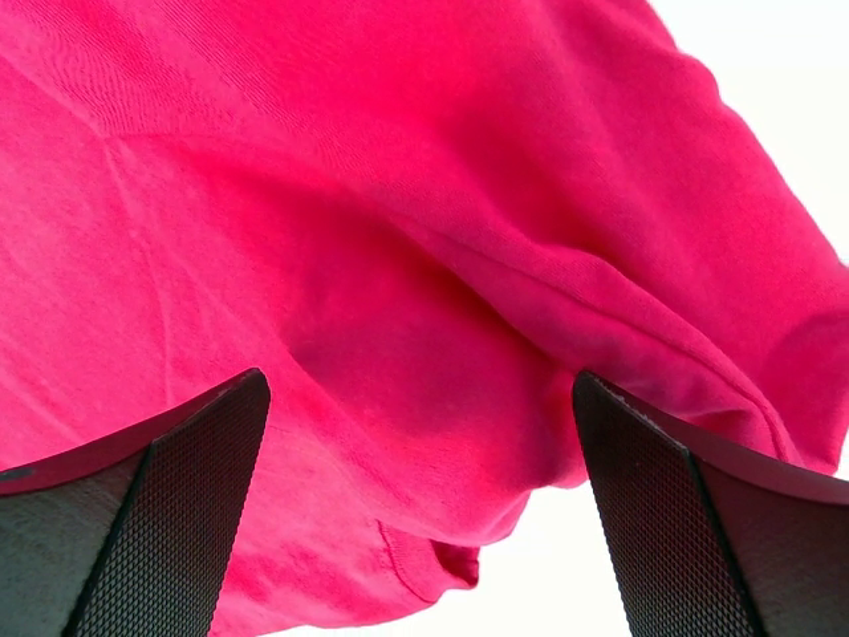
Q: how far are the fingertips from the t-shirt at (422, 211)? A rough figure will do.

5 cm

